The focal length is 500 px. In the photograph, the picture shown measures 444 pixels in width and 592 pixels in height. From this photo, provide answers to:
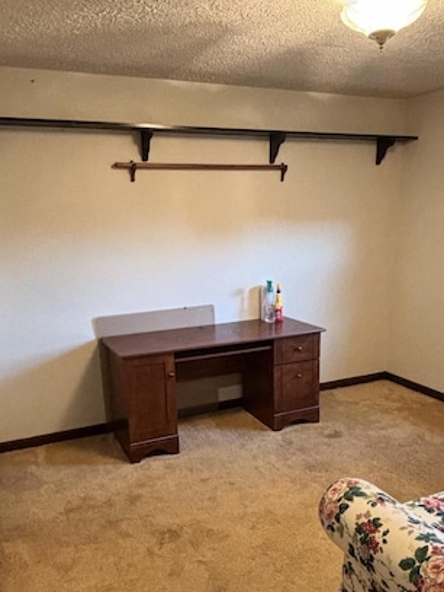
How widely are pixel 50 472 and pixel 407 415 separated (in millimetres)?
2562

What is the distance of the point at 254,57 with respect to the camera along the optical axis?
3.03 metres

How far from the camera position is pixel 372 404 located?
3940 mm

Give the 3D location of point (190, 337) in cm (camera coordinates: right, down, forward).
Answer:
(-22, 31, 340)

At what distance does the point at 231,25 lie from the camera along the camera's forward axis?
98.4 inches

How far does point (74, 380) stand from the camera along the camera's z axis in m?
3.40

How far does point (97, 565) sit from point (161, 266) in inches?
80.0

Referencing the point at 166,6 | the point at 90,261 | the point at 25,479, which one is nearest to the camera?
the point at 166,6

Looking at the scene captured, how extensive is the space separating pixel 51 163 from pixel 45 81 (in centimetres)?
46

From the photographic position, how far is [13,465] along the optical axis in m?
3.05

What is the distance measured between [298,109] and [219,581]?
10.6 feet

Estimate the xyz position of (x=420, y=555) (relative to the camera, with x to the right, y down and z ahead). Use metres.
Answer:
(0.52, 0.69, 1.25)

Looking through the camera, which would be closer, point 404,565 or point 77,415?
point 404,565

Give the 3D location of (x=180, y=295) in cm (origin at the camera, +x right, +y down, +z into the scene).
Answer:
(-30, 3, 366)

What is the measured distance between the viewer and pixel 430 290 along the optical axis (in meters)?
4.10

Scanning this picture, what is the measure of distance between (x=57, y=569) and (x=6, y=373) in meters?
1.48

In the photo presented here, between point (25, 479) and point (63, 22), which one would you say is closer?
point (63, 22)

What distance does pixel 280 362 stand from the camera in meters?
3.45

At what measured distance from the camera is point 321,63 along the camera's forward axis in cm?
317

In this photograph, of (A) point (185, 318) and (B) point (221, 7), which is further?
(A) point (185, 318)

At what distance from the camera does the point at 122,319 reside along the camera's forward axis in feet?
11.4

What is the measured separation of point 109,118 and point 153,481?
228cm

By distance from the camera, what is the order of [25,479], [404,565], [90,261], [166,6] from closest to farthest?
[404,565] < [166,6] < [25,479] < [90,261]
